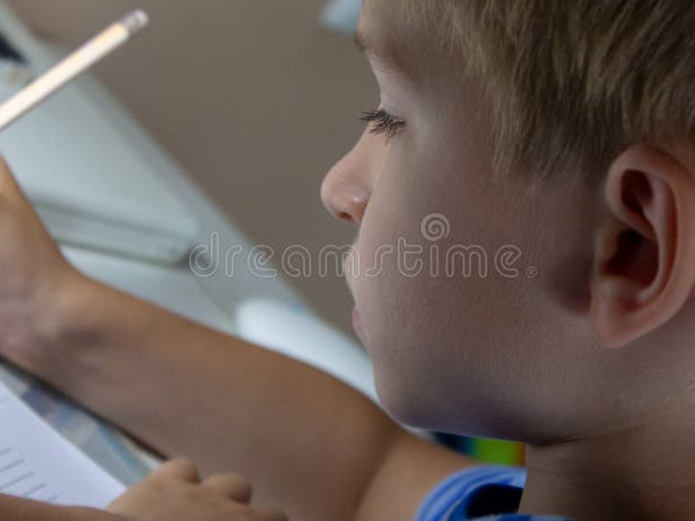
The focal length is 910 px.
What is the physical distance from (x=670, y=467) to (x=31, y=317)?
14.4 inches

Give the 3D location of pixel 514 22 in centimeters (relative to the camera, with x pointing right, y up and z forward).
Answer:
(6, 9, 33)

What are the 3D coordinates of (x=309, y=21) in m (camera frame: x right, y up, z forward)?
(-0.05, 0.31, 1.17)

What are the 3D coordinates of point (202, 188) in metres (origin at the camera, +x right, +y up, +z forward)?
(-0.19, 0.09, 1.21)

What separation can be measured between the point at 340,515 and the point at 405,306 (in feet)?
0.81

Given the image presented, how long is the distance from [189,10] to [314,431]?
0.66 meters

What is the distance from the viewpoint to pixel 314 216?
1297mm

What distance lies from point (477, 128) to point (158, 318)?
31cm

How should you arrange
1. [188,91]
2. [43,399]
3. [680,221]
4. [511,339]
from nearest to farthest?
[680,221] → [511,339] → [43,399] → [188,91]

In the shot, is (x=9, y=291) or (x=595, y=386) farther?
(x=9, y=291)

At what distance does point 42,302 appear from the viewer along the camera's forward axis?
550 millimetres

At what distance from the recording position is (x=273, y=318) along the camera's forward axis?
2.54ft

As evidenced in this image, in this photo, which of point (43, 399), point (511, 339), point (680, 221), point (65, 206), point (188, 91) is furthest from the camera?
point (188, 91)

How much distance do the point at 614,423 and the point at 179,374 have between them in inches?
11.9

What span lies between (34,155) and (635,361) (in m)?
0.52

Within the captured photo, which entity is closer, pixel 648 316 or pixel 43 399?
pixel 648 316

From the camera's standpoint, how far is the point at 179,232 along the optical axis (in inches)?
29.9

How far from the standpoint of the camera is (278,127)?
1.21 metres

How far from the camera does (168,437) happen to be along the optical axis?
0.57m

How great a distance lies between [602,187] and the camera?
33cm

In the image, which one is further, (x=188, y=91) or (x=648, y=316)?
(x=188, y=91)

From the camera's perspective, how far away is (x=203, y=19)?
1106 millimetres

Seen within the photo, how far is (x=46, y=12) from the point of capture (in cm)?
101
